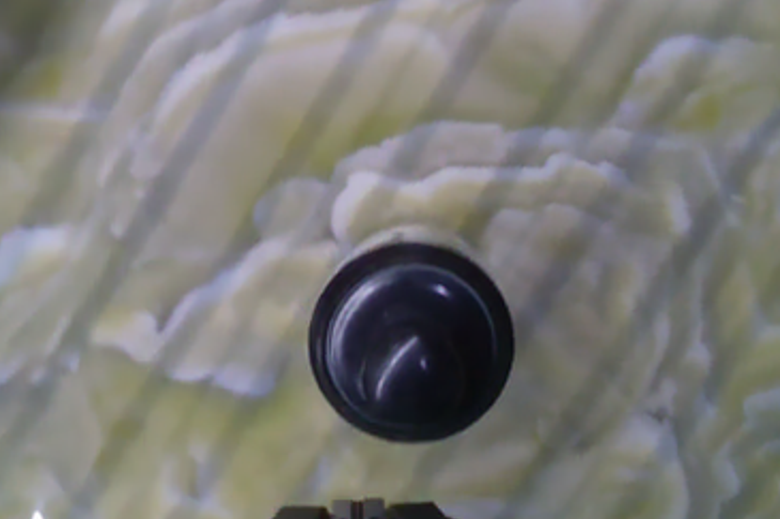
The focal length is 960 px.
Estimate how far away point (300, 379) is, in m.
0.414
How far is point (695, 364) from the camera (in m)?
0.407
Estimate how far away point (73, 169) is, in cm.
40.7
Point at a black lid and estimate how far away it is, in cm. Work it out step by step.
Location: (409, 334)
Endpoints: (310, 342), (511, 342)
Size in pixels = 511 − 310 = 201 px
Real size ≈ 6.3 cm
Distance = focal length × real size ÷ size in pixels = 960 × 6.3 ÷ 201 = 30.1 cm
